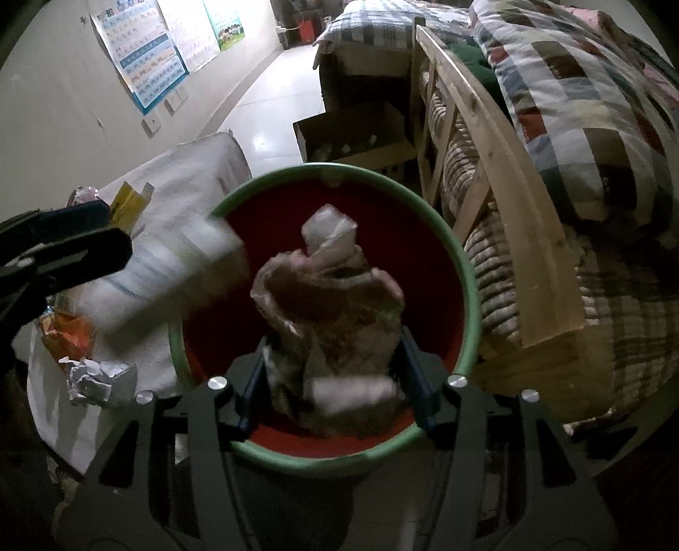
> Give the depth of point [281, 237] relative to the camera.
approx. 0.260 metres
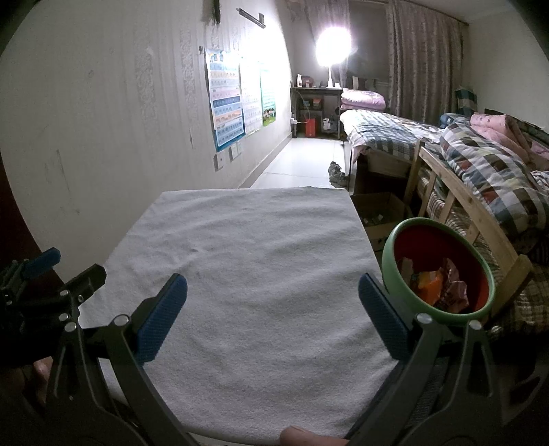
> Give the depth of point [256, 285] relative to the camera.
approx. 0.306 metres
